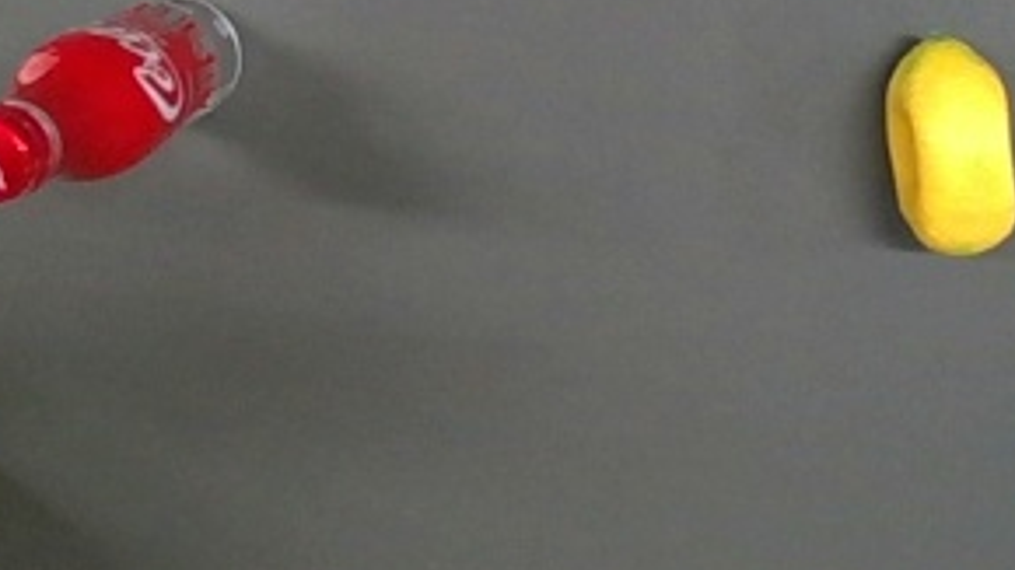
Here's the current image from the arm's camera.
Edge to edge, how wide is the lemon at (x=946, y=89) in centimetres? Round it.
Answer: about 4 cm
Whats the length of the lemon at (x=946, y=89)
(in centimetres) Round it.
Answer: about 8 cm
